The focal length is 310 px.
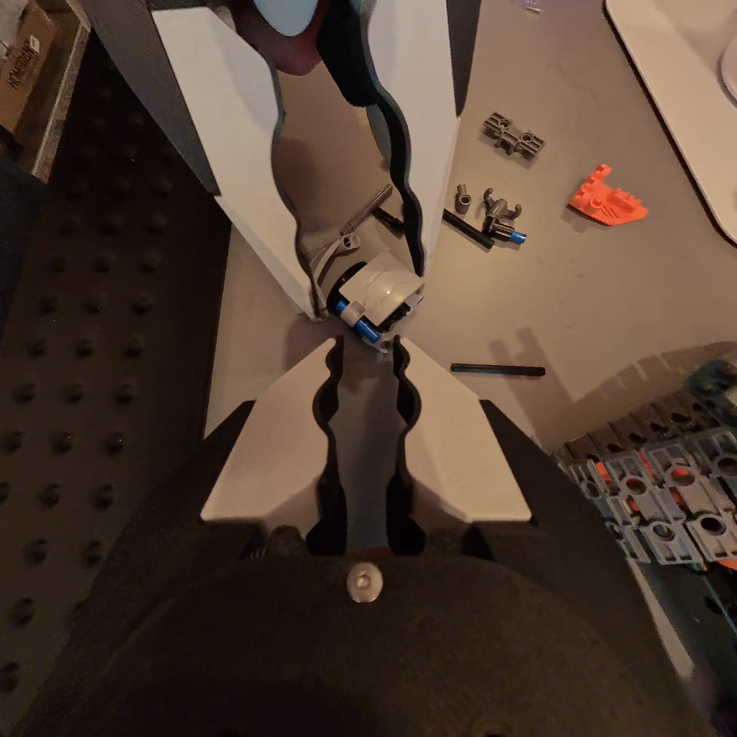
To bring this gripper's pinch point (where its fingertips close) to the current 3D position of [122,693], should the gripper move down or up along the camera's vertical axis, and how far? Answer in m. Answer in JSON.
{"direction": "down", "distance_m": 0.056}

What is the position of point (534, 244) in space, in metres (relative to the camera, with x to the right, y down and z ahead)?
(0.095, -0.071, 0.178)

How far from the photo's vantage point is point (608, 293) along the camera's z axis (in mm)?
170

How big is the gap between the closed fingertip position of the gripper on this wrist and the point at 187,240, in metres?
0.107

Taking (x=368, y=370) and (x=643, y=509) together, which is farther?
(x=368, y=370)

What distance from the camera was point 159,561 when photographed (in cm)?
5.5

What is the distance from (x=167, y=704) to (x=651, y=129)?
31.9 cm

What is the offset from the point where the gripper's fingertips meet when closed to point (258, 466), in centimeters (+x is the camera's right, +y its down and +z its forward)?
(-2.6, 3.8, -8.0)

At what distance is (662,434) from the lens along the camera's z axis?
146mm

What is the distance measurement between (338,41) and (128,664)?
6.30 inches

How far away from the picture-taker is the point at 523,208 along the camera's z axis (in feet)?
0.601

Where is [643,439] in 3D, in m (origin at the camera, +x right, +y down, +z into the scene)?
(0.132, 0.034, 0.148)

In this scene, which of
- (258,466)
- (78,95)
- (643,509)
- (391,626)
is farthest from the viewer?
(78,95)

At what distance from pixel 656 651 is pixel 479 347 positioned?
13.2cm

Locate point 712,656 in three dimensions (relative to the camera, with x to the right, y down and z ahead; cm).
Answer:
(13.3, 11.1, 11.9)

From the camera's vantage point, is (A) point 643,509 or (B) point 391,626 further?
(A) point 643,509

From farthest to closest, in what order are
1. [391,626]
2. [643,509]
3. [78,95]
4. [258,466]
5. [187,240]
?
[78,95]
[187,240]
[643,509]
[258,466]
[391,626]

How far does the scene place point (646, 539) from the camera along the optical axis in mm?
107

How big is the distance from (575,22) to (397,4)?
23.3cm

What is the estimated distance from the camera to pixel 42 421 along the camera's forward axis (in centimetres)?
13.8

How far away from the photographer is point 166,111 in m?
0.086

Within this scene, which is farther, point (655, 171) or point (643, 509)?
point (655, 171)

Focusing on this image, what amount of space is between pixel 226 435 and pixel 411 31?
0.126 m

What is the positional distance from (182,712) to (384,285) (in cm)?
13.1

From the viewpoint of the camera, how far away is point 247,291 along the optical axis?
0.570ft

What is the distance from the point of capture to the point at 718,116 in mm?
191

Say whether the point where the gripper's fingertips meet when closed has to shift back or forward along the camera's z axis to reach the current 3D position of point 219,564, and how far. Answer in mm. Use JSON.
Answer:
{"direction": "back", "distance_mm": 98}
